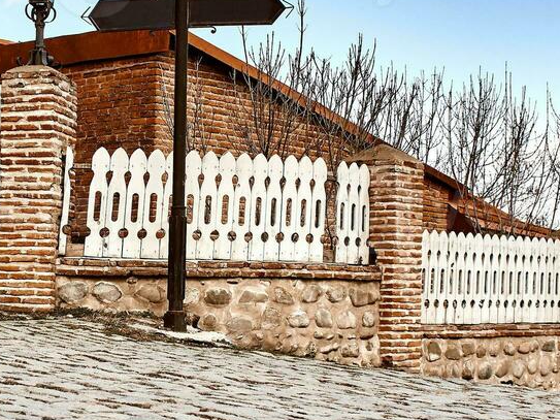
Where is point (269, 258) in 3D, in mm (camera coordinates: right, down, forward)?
(-106, 479, 11825)

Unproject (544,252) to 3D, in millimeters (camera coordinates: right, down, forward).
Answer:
(3348, 545, 15636)

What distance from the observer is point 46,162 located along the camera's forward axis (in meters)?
11.0

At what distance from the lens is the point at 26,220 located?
11.0 m

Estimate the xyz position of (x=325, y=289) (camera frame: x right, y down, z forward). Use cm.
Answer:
(45, 81, 1222)

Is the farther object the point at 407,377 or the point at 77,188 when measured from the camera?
the point at 77,188

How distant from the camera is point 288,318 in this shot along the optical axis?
467 inches

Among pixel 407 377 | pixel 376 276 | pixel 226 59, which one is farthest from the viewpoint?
pixel 226 59

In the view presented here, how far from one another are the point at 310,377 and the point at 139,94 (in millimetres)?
8611

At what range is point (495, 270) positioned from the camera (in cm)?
1470

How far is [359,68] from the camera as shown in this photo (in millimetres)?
23243

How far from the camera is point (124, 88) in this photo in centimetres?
1740

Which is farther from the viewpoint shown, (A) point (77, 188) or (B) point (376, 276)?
(A) point (77, 188)

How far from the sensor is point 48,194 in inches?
433

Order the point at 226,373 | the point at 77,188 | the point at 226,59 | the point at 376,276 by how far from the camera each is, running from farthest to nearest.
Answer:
the point at 226,59 > the point at 77,188 > the point at 376,276 > the point at 226,373

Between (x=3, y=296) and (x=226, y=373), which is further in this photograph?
(x=3, y=296)

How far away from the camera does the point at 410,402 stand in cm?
848

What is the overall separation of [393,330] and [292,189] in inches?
77.2

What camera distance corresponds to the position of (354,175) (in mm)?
12497

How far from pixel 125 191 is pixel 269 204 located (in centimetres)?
148

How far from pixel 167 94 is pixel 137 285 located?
6227 mm

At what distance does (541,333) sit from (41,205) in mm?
7401

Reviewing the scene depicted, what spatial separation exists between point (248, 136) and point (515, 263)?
6.15m
